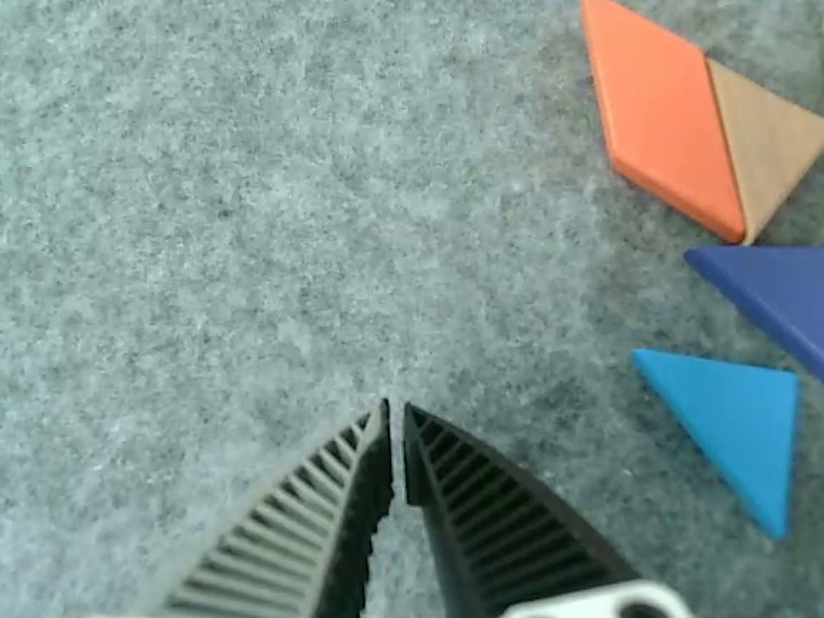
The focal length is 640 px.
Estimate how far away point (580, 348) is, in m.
0.146
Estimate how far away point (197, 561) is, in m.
0.086
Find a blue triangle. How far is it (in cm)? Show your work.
Position in the image: (737, 408)
Edges: (702, 448), (794, 376)
Span in pixels = sqrt((794 - 702)**2 + (448 - 376)**2) = 117 px
True span ~ 2.3 cm
Depth = focal length * true span / span in pixels = 640 * 2.3 / 117 = 12.6 cm
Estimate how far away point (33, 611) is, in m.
0.152
